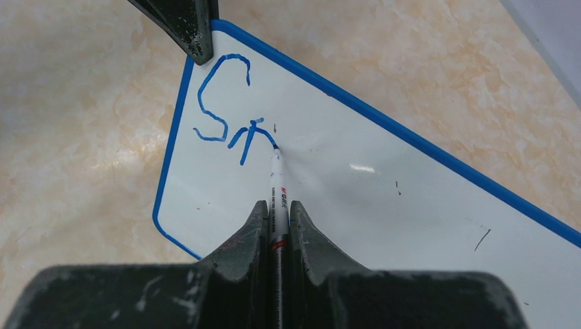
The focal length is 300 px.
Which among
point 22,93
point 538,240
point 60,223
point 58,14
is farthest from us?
point 58,14

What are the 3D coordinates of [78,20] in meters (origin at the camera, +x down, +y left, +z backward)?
(-0.176, 0.255, -0.352)

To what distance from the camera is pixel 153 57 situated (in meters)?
0.35

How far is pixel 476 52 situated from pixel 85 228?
513 millimetres

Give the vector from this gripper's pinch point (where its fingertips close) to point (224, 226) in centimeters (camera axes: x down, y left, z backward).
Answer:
(3.0, 5.2, -10.3)

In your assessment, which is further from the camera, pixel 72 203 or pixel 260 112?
pixel 72 203

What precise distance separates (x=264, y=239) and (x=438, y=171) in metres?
0.12

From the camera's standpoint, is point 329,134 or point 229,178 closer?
point 329,134

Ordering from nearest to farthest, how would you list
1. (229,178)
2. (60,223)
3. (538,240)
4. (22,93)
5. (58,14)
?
(538,240) < (229,178) < (60,223) < (22,93) < (58,14)

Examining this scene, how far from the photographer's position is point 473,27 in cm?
39.2

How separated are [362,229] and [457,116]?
248mm

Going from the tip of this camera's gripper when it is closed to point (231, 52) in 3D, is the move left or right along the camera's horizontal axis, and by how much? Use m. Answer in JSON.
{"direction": "left", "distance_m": 0.031}

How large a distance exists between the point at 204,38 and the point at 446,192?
166 millimetres

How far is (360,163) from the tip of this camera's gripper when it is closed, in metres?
0.06

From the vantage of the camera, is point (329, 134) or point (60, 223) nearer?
point (329, 134)

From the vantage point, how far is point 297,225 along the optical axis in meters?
0.10

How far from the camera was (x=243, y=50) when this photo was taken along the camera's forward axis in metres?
0.17

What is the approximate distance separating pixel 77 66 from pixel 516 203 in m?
0.43

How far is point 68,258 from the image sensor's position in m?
0.30

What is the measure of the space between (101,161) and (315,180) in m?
0.26

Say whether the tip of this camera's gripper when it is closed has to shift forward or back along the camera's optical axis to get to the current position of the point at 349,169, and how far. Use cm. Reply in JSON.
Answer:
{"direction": "forward", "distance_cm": 3.5}

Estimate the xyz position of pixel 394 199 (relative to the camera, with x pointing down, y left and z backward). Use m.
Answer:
(0.020, -0.065, -0.184)

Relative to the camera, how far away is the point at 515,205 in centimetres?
16.1

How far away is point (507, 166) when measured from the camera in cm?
35.6

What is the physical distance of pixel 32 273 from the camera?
294mm

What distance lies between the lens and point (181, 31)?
0.17m

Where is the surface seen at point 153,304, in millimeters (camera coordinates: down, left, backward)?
(15, 14, -31)
